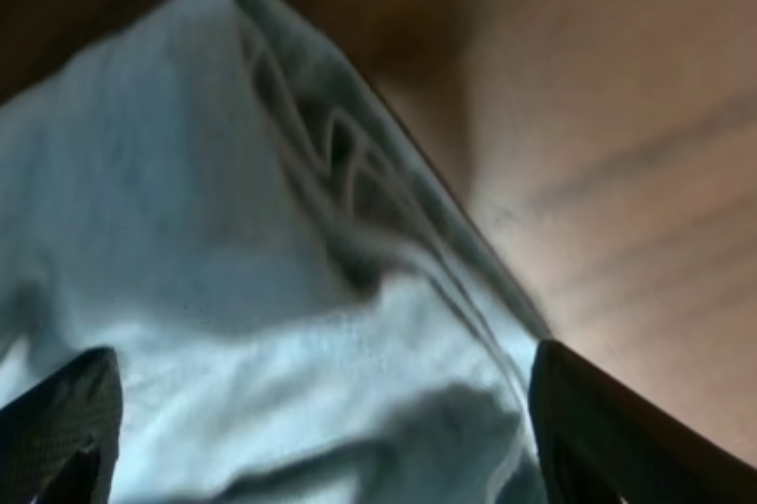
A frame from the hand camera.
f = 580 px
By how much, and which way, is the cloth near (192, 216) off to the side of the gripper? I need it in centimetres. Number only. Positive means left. 2
